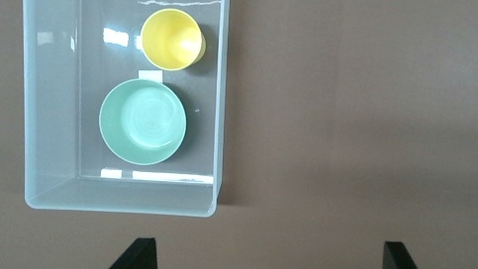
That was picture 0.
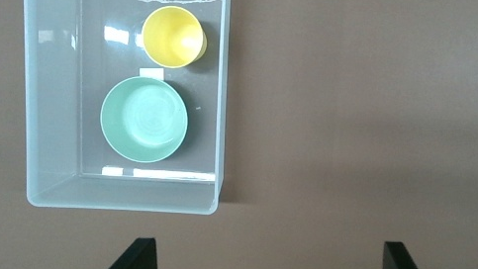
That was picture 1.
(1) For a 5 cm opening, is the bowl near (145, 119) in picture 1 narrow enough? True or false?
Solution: False.
